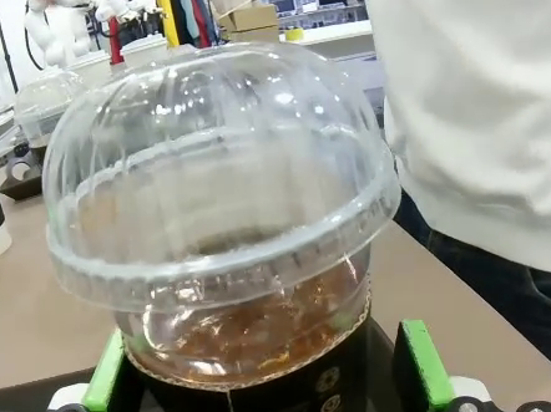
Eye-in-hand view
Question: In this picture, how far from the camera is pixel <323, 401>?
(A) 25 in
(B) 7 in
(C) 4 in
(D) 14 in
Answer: C

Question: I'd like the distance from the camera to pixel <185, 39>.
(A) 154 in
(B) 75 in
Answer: A

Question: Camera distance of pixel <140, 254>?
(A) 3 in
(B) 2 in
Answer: A

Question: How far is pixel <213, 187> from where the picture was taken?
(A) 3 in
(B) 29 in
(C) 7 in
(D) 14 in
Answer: A

